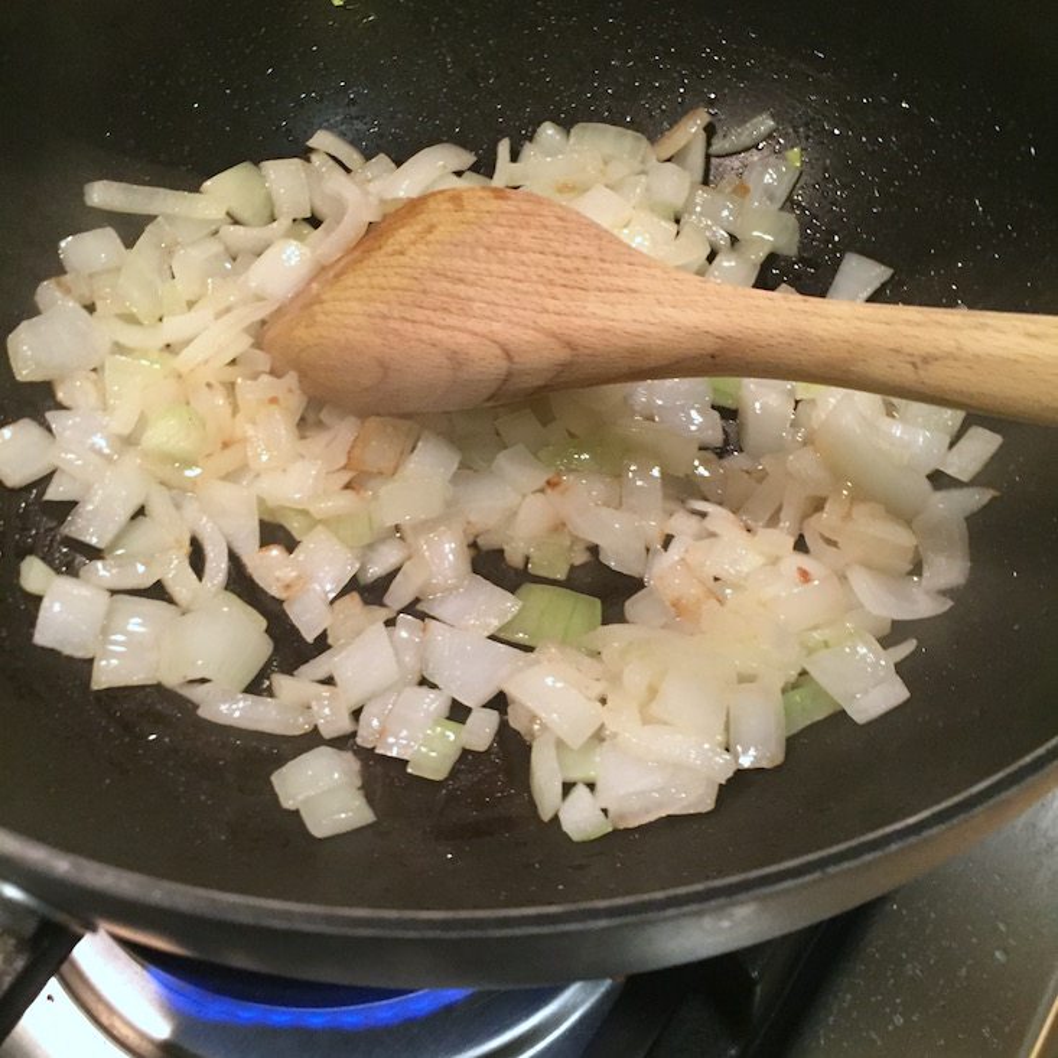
If I'm looking through this camera, how far away is the diced onion piece at (152, 201) in inches? Return JSON.
=> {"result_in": 17.0}
Measure longest side of the diced onion piece at (152, 201). Use inches. Return JSON.
=> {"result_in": 1.4}
